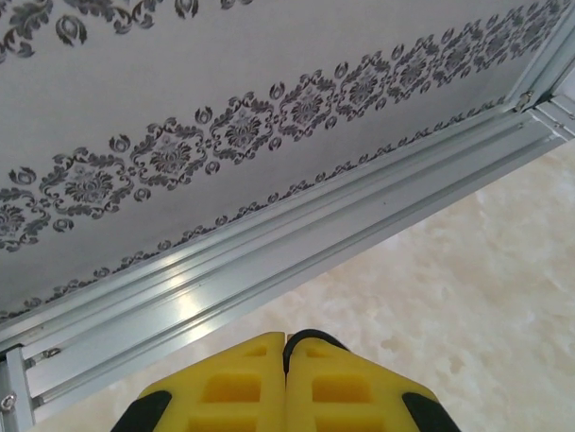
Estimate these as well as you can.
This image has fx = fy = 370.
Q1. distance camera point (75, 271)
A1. 12.3 inches.

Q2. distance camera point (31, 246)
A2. 10.5 inches.

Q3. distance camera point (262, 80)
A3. 10.5 inches.

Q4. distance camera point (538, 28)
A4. 16.3 inches.

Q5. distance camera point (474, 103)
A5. 18.6 inches.

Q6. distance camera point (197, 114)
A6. 10.2 inches.

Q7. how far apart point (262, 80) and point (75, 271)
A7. 8.8 inches.

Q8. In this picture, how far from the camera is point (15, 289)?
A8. 11.5 inches.

